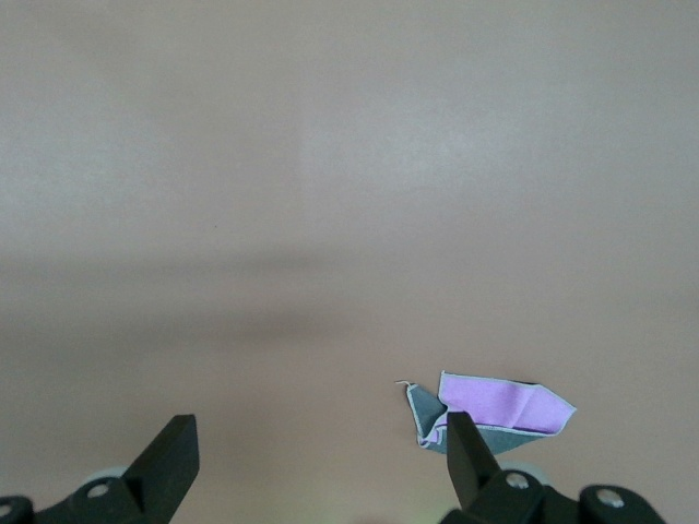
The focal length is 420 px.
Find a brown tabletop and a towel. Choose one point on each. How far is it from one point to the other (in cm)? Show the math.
Brown tabletop: pixel (328, 163), depth ≈ 61.0 cm
Towel: pixel (497, 406), depth ≈ 66.4 cm
Gap in the image plane ≈ 45.5 cm
Depth gap = 66.4 - 61.0 = 5.4 cm
Straight-line distance = √(gap in the image plane² + depth gap²) = √(45.5² + 5.4²) = 45.8 cm
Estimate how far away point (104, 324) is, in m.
0.655
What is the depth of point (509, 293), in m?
0.636
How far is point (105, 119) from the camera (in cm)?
60.5
